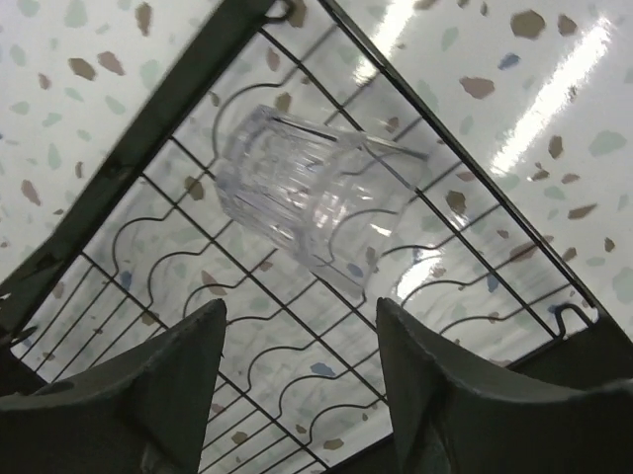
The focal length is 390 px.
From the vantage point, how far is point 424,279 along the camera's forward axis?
28.3 cm

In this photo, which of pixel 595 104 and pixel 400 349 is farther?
pixel 595 104

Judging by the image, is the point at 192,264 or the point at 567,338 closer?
the point at 567,338

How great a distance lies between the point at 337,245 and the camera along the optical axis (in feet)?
0.93

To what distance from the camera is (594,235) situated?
254mm

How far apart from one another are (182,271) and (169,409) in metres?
0.23

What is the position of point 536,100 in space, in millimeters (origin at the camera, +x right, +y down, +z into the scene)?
(130, -85, 232)

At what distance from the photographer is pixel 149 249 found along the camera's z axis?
308 mm

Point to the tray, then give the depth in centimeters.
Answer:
[326, 380], 32.9 centimeters

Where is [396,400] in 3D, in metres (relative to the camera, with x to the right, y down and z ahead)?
(0.022, 0.049, 0.116)

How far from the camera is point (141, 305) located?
32.8 cm

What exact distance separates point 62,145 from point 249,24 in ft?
0.60

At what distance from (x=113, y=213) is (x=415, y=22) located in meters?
0.25

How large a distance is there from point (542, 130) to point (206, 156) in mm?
223

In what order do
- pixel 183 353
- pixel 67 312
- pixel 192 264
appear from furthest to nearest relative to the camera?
pixel 67 312 → pixel 192 264 → pixel 183 353

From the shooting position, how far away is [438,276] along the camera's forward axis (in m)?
0.28

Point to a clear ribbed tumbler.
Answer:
(307, 197)

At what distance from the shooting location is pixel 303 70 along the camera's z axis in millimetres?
241

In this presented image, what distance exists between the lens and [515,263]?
269mm
